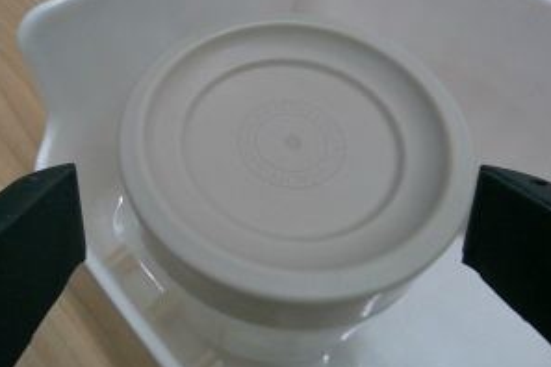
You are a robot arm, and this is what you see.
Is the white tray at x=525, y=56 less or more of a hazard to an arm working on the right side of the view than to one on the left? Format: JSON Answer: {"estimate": "more"}
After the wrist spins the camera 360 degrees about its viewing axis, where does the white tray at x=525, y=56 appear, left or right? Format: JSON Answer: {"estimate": "right"}
